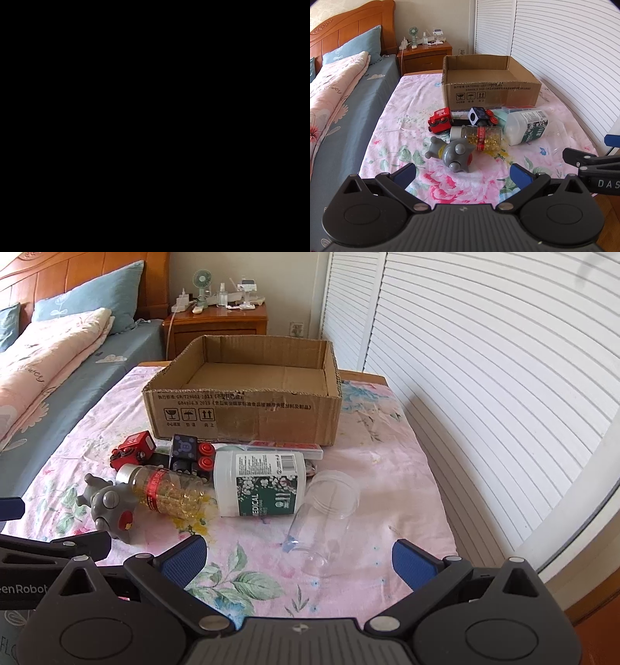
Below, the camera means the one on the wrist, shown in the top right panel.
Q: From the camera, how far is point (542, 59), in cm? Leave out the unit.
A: 57.5
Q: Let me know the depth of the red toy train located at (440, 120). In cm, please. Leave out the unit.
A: 29.1
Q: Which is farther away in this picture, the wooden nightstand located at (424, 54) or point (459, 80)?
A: wooden nightstand located at (424, 54)
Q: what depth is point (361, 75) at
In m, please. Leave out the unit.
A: 0.770
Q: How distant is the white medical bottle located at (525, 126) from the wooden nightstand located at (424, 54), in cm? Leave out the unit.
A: 112.6
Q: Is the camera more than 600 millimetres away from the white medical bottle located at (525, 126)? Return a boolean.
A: False
